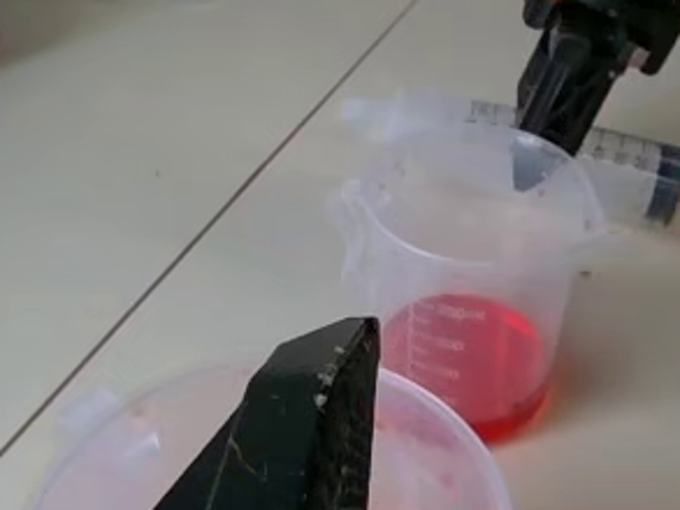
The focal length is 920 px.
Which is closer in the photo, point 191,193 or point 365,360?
point 365,360

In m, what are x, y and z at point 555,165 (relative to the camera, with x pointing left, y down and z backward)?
(-0.071, -0.029, -0.296)

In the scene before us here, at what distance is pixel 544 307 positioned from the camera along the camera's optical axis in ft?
0.961

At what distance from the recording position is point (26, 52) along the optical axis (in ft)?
1.750

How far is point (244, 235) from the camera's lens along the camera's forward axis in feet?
1.327

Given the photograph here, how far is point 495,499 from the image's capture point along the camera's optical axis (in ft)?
0.596

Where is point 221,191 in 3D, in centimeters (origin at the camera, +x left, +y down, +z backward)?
(5.3, -2.9, -42.9)

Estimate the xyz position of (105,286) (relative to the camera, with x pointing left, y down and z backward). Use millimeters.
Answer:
(93, 13, -381)

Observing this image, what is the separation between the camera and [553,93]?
352 millimetres

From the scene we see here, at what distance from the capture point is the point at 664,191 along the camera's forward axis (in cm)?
38.3

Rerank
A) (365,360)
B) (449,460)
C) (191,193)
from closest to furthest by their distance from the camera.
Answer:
(365,360) → (449,460) → (191,193)

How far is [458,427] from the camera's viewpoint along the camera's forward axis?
195 mm

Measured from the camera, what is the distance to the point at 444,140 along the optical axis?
310mm

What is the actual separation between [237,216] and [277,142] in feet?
0.199

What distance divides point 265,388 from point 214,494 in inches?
0.48

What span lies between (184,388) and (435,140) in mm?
140

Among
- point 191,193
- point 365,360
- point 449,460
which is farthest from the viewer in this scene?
point 191,193

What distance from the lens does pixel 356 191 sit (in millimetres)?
304

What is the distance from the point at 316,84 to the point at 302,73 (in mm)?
15

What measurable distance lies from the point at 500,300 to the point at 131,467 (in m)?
0.127

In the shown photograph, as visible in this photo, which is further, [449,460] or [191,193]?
[191,193]

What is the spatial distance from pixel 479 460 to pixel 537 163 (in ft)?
0.451
